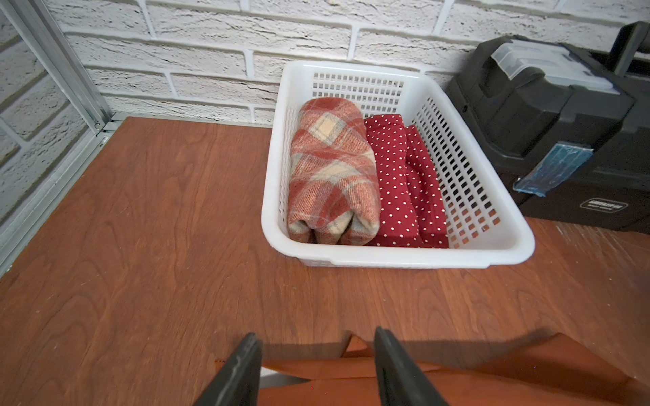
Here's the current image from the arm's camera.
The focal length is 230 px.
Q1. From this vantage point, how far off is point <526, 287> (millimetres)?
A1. About 313 mm.

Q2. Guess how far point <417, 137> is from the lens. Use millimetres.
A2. About 386 mm.

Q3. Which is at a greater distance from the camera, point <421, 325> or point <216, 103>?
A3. Point <216, 103>.

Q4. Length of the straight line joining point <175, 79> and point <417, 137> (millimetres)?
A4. About 442 mm.

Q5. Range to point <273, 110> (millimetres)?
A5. About 454 mm.

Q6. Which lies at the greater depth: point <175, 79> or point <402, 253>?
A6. Point <175, 79>.

